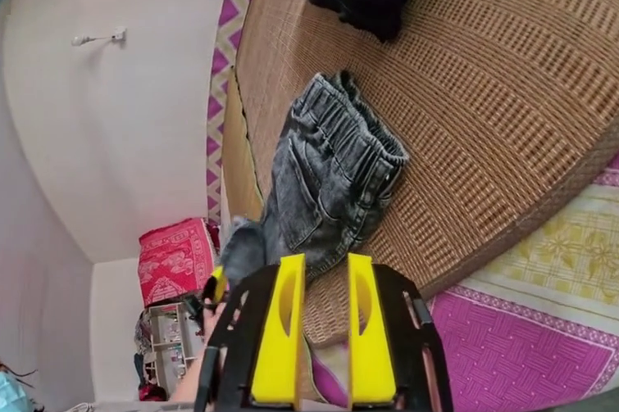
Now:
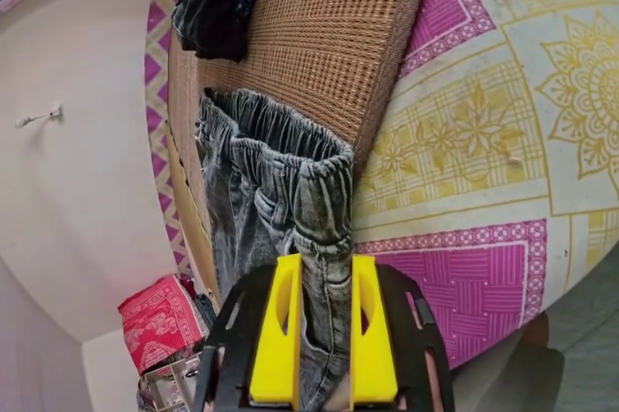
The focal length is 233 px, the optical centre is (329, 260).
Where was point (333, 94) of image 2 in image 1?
[519, 149]
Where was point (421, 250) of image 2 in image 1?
[543, 325]
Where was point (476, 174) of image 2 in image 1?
[610, 291]
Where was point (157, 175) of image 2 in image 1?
[209, 118]
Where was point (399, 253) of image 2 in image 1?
[522, 319]
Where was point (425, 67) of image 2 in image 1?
[616, 190]
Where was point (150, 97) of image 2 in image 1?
[220, 40]
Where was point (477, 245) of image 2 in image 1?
[586, 340]
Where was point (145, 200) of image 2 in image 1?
[192, 141]
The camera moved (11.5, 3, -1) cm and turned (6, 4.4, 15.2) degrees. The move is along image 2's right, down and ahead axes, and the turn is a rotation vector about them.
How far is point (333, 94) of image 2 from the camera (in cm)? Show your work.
Match in image 1: (519, 149)
Lens distortion: too large to triangulate
Estimated depth ~ 17.0 cm
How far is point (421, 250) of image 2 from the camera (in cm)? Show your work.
Match in image 1: (543, 325)
Lens distortion: too large to triangulate
Estimated depth ~ 16.4 cm
